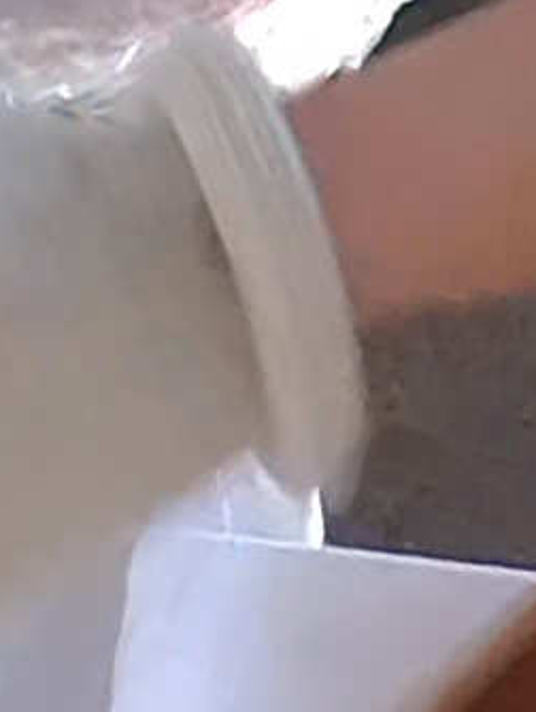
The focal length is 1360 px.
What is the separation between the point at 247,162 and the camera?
18.8 cm

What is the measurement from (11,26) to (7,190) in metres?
0.238

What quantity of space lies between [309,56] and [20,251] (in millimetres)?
260

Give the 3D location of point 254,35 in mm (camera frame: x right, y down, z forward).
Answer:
(-4, -100, 419)

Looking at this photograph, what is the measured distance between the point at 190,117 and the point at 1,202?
0.101ft

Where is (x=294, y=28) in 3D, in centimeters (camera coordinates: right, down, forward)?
(0.9, -10.4, 42.4)

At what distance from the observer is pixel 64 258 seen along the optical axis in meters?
0.187

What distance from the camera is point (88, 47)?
413 mm

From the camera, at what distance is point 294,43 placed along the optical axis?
1.396 ft

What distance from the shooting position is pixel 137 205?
19.4 centimetres

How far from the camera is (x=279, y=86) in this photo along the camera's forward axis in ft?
1.415

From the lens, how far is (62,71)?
414 mm

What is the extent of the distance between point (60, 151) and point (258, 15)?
231 mm

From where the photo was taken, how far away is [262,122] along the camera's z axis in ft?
0.616

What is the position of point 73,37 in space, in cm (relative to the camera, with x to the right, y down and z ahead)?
(-6.0, -9.9, 41.2)
